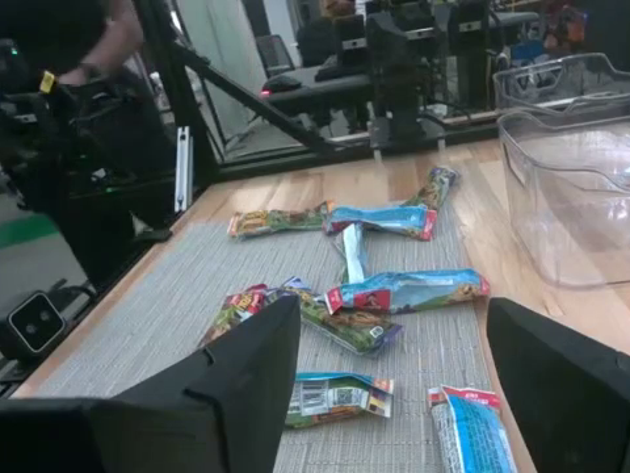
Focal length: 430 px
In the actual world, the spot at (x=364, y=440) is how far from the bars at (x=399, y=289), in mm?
119
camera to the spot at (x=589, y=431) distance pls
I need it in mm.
64
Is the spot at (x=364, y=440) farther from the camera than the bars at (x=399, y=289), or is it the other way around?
bars at (x=399, y=289)
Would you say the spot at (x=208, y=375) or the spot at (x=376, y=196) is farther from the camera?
spot at (x=376, y=196)
